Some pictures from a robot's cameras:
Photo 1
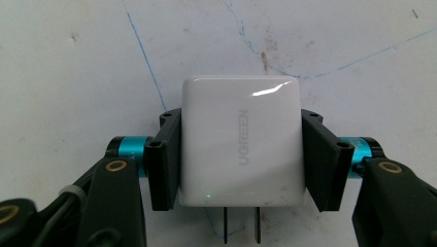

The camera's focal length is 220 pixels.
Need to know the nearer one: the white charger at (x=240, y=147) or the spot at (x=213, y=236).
That's the white charger at (x=240, y=147).
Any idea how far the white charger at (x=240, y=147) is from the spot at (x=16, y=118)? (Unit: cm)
About 12.1 cm.
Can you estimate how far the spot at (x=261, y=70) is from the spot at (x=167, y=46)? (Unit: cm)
5.2 cm or so.
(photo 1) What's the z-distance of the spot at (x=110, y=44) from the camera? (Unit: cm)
Its depth is about 12.3 cm.
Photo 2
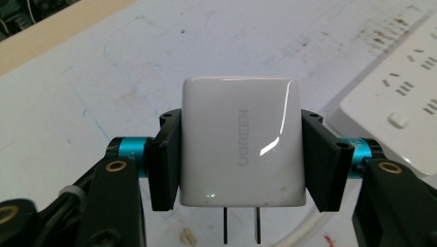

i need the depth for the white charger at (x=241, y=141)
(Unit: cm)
Close to 9.0 cm.
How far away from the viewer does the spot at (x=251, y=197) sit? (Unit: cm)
Its depth is about 8.8 cm.
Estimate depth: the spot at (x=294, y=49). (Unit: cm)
Its depth is about 26.2 cm.
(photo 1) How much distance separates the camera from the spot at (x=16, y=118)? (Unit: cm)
11.6 cm, roughly.
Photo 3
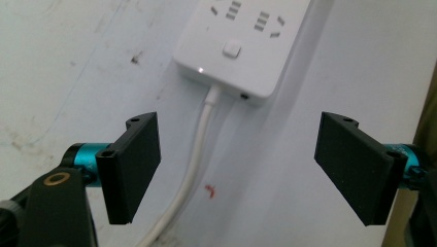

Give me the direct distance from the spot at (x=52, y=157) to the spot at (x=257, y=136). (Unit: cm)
Straight line: 18.0 cm.
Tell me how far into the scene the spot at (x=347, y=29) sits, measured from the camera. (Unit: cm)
It's roughly 21.3 cm from the lens.
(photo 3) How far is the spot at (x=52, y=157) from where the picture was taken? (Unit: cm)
About 19.4 cm from the camera.
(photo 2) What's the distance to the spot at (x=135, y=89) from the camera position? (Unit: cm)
About 24.9 cm from the camera.
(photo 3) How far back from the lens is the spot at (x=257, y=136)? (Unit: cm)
Roughly 19.6 cm from the viewpoint.
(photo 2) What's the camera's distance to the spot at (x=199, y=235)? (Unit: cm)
Roughly 18.5 cm from the viewpoint.
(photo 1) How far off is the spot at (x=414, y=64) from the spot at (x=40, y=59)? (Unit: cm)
Just about 20.0 cm.
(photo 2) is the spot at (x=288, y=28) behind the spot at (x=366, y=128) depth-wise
yes
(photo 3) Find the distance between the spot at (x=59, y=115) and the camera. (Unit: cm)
It's roughly 20.0 cm from the lens.
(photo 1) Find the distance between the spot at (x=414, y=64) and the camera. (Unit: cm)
Its depth is about 11.6 cm.
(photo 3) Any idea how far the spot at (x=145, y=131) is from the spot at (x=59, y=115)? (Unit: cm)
Close to 15.8 cm.
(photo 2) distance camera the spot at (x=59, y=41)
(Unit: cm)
Depth: 28.6 cm.
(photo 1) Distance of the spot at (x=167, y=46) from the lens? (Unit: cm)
The depth is 12.2 cm.
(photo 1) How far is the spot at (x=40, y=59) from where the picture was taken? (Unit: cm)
It's roughly 12.2 cm from the lens.
